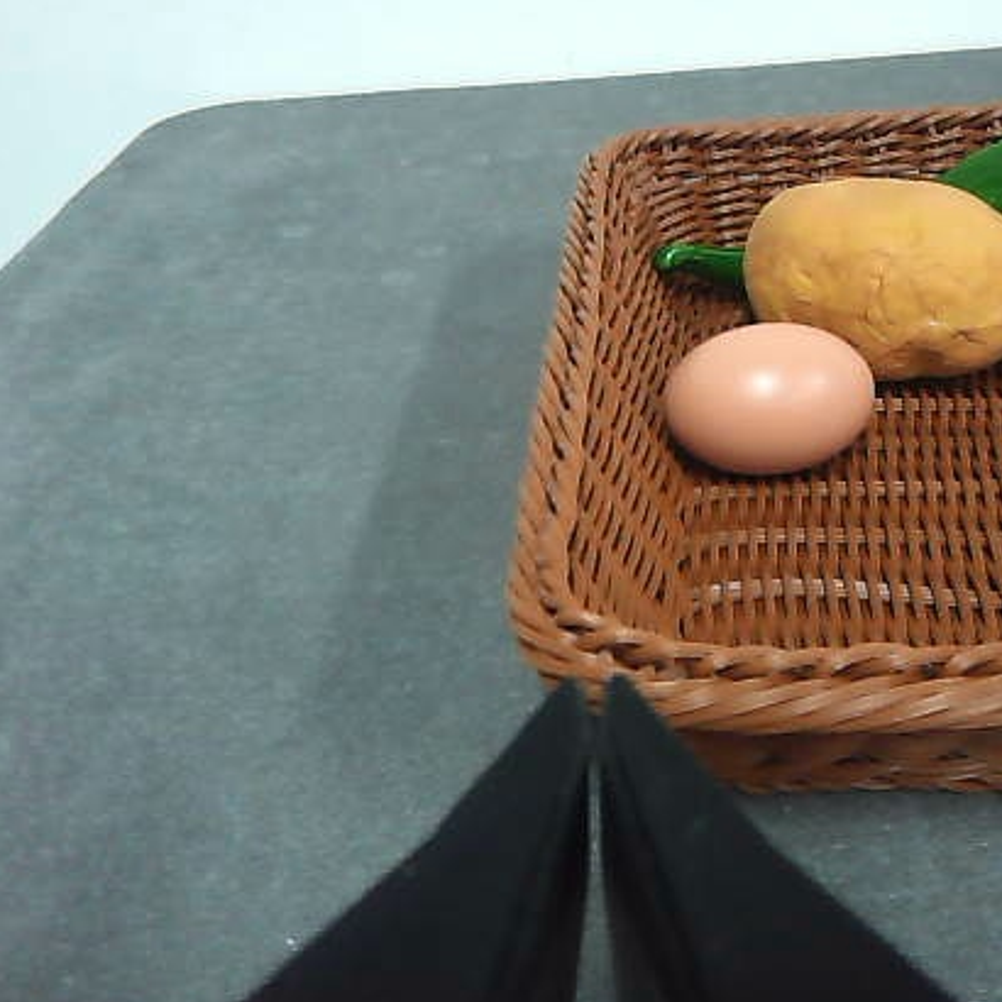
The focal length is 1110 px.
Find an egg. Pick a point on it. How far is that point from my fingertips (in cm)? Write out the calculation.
Where the fingertips would meet: at (604, 710), depth ≈ 12.3 cm
Egg: at (763, 399), depth ≈ 30.2 cm
Forward = object depth − fingertip depth = 30.2 − 12.3 = 17.9 cm
Right of the fingertips ≈ 4.5 cm
Down from the fingertips ≈ -4.2 cm
Straight-line distance = √(forward² + right² + down²) = √(17.9² + 4.5² + (-4.2)²) = 18.9 cm
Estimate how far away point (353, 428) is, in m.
0.38
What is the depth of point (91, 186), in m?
0.60
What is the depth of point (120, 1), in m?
0.67
